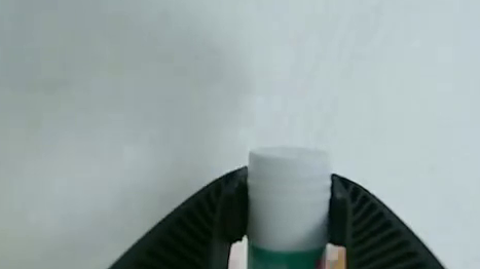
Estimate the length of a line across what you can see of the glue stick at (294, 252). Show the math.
Real size ~ 2.1 cm
Opposite edges: (248, 252), (325, 253)
Size in the image = sqrt((325 - 248)**2 + (253 - 252)**2) = 77 px
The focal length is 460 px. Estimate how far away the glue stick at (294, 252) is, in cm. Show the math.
Depth = focal length * real size / size in the image = 460 * 2.1 / 77 = 12.5 cm
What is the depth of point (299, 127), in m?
0.184
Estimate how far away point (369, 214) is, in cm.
11.3
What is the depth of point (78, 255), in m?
0.170
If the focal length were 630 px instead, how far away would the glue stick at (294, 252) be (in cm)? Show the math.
Depth = focal length * real size / size in the image = 630 * 2.1 / 77 = 17.2 cm
